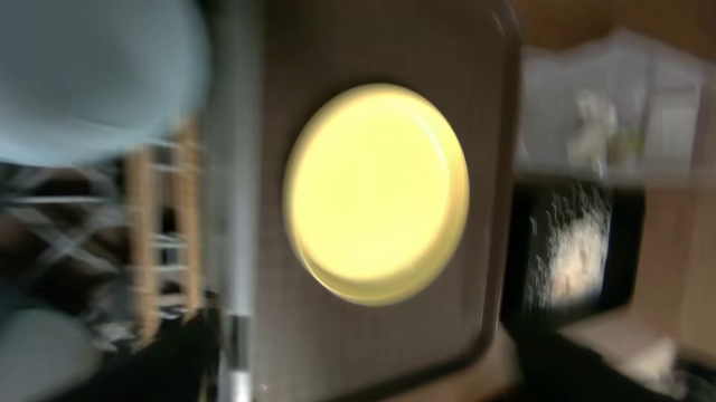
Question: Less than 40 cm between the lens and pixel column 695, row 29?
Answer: No

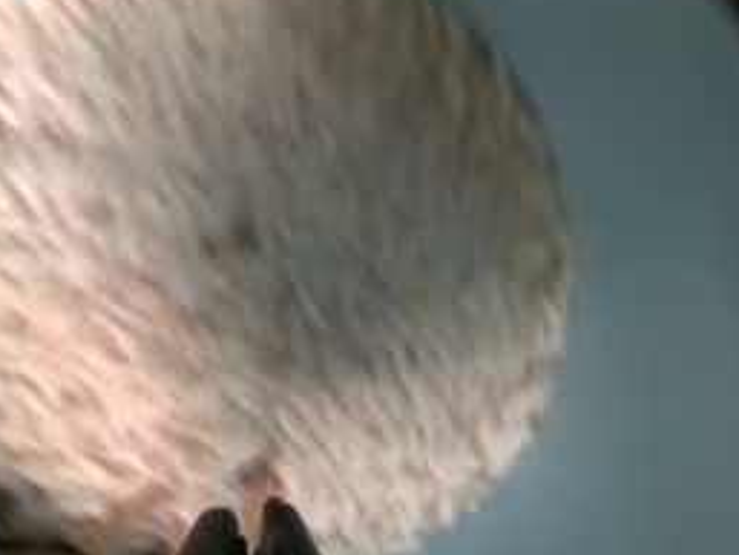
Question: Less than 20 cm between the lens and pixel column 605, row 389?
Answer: Yes

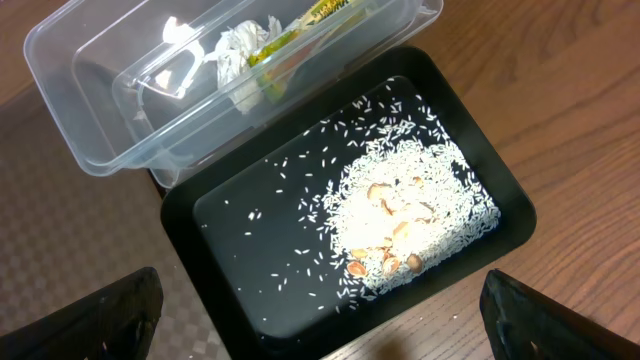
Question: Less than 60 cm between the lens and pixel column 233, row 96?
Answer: Yes

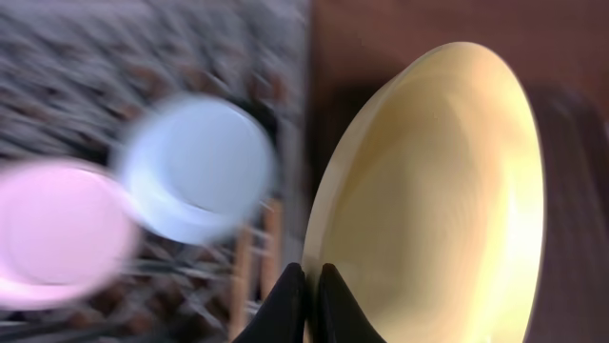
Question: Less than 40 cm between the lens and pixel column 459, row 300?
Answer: Yes

